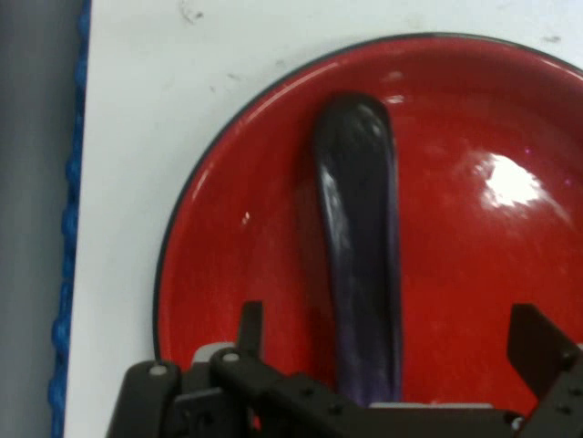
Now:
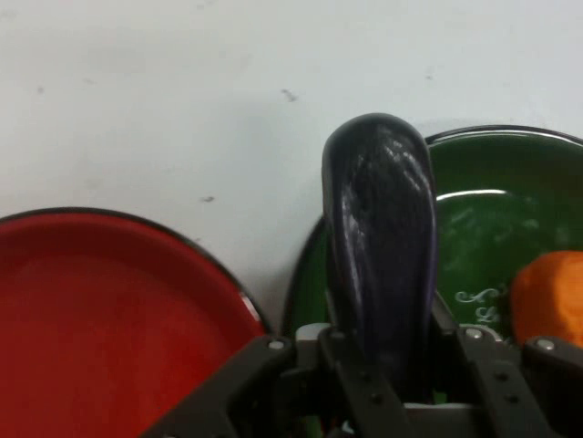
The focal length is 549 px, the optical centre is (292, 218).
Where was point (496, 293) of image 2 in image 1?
out of view
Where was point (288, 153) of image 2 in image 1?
out of view
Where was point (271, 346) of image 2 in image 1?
on the gripper
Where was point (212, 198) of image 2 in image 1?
[555, 38]
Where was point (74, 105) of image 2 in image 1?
out of view
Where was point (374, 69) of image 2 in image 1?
out of view
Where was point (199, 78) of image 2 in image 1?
out of view
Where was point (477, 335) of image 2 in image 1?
on the gripper
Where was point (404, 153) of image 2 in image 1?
moved
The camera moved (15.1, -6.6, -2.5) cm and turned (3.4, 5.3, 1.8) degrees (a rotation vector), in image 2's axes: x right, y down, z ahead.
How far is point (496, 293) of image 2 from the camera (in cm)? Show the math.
Same point in image 1: out of view, so can't triangulate
Estimated depth: about 30.9 cm
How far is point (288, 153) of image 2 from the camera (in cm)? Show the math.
Same point in image 1: out of view, so can't triangulate
Estimated depth: about 32.9 cm
